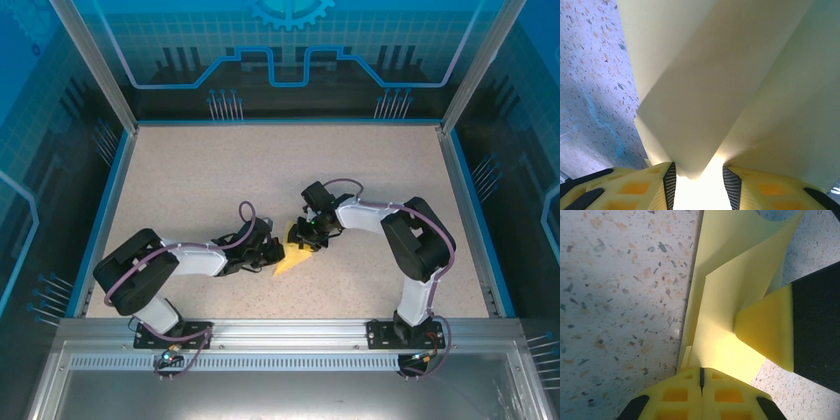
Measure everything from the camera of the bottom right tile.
- How far left or right should I steer the arm to line up with the pale-yellow paper at (735, 297)?
(A) left by 0.020 m (B) right by 0.020 m
- (B) right by 0.020 m
- Camera frame question: should the TCP go up or down to point at the pale-yellow paper at (735, 297)?
(A) up (B) down
- (A) up
